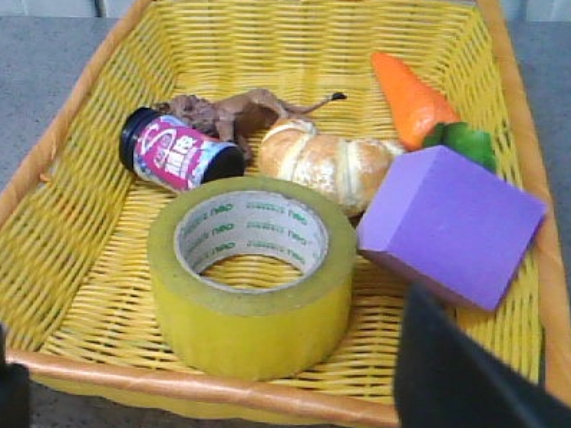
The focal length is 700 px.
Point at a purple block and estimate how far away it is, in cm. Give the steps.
Location: (444, 223)
Edges: (381, 188), (518, 263)
Apparent span = sqrt((518 - 381)^2 + (263 - 188)^2) = 156 px
True span: about 7.7 cm
Depth = focal length * true span / apparent span = 700 * 7.7 / 156 = 34.6 cm
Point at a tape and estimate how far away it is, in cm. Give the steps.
Location: (227, 331)
Edges: (151, 278), (350, 278)
Apparent span = 350 - 151 = 199 px
True span: about 9.9 cm
Depth = focal length * true span / apparent span = 700 * 9.9 / 199 = 34.8 cm
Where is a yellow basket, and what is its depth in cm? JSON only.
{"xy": [50, 266], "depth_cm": 41.0}
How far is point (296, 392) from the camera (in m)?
0.274
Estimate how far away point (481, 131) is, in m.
0.428
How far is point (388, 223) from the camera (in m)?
0.353
